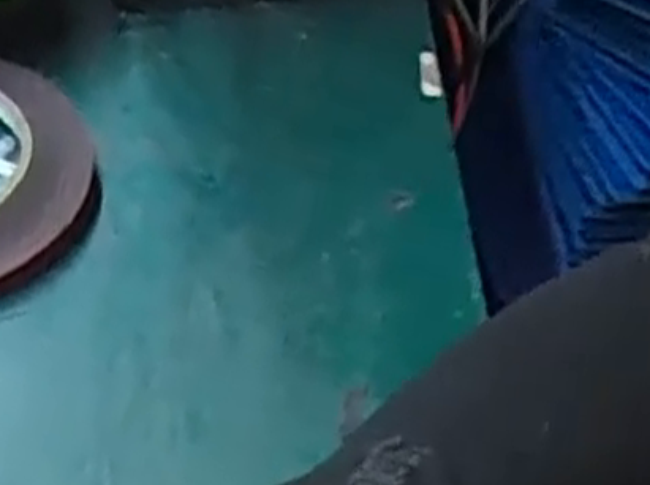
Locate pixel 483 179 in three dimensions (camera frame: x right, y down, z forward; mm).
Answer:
(111, -44, 873)

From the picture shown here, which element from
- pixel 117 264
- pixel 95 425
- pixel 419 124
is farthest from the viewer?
pixel 419 124

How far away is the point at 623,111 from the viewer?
2.678ft

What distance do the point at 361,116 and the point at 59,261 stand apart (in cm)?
13.1

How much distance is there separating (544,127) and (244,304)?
50.7 cm

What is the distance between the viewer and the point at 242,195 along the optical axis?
430mm

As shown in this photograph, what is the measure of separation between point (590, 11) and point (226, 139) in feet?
1.423

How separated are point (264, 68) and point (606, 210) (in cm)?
40.3

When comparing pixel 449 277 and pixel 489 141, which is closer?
pixel 449 277

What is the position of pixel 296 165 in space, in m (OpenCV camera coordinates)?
(-0.011, -0.028, 0.446)

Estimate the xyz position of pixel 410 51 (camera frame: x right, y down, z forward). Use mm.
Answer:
(34, -77, 495)

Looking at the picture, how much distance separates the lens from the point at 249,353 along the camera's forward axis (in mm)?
382

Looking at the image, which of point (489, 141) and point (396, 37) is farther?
point (489, 141)

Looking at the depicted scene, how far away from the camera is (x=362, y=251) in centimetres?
41.9

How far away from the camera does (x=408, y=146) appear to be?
18.21 inches

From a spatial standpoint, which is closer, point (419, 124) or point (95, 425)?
point (95, 425)

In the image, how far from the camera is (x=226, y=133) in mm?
459

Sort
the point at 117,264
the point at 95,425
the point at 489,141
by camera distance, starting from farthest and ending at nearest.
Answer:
the point at 489,141 → the point at 117,264 → the point at 95,425

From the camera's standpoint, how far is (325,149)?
45.6 centimetres

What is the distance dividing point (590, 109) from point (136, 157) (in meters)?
0.480

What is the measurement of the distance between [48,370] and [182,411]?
4.6 cm

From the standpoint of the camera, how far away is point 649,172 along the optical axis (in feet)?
2.645

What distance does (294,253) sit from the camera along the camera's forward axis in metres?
0.412
